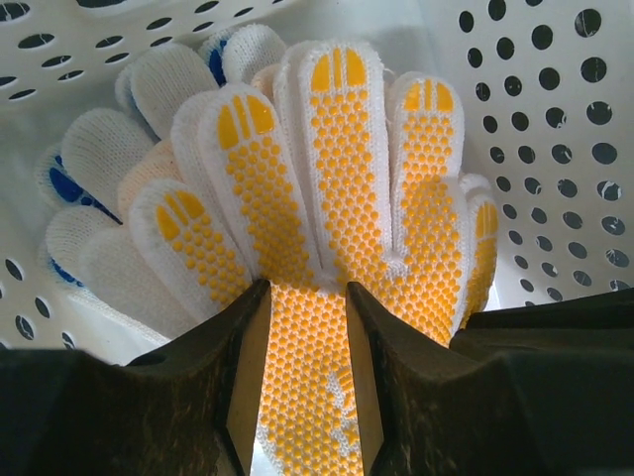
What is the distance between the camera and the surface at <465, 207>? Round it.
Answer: About 15 centimetres.
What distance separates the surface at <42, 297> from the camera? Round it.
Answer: About 13 centimetres.
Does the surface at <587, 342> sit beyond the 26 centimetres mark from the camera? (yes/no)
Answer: No.
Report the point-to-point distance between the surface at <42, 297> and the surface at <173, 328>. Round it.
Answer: About 5 centimetres.
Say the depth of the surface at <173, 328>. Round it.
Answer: About 13 centimetres.
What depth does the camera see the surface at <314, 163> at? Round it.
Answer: About 13 centimetres.
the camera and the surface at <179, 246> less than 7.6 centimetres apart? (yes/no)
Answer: No.
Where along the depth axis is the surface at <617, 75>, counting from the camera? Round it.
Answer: About 12 centimetres.
